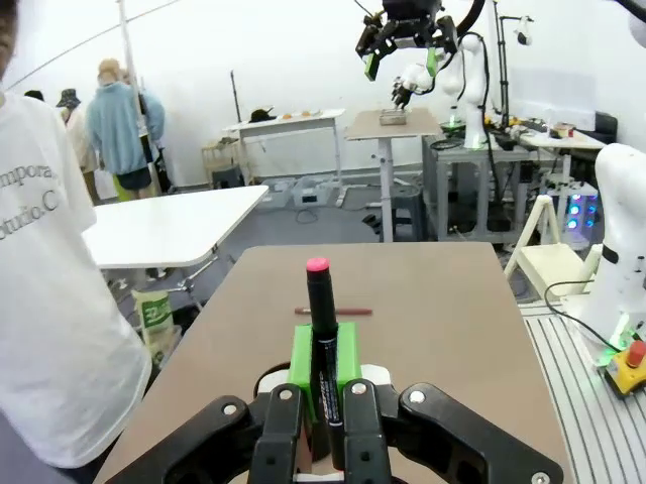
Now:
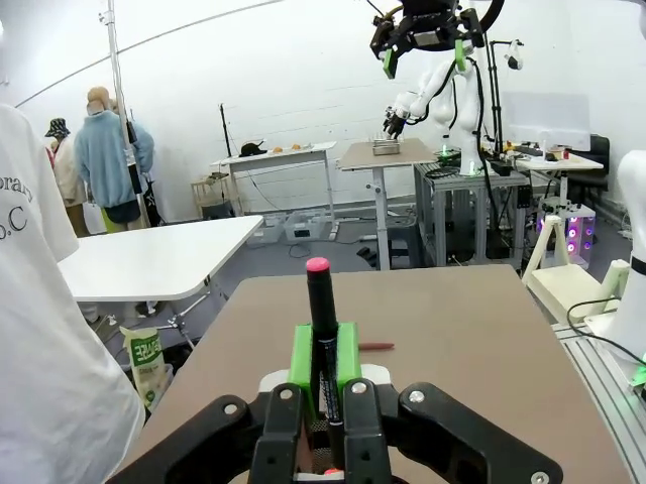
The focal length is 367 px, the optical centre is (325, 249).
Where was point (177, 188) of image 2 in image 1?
[187, 151]
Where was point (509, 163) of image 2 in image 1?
[514, 138]
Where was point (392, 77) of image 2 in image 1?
[372, 79]
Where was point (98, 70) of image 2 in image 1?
[107, 38]
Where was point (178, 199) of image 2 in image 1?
[188, 162]
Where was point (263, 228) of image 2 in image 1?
[272, 193]
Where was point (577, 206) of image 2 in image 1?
[580, 184]
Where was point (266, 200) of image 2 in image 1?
[276, 165]
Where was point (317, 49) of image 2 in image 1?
[327, 18]
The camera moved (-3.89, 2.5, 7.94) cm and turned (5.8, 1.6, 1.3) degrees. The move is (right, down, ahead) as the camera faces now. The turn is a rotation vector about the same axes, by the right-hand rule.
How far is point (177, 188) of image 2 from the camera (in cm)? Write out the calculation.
Same point in image 1: (187, 151)
Lens distortion: too large to triangulate
Depth by eye: about 447.4 cm
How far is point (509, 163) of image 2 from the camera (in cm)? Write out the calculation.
Same point in image 1: (514, 138)
Lens distortion: too large to triangulate
Depth by eye: about 223.2 cm
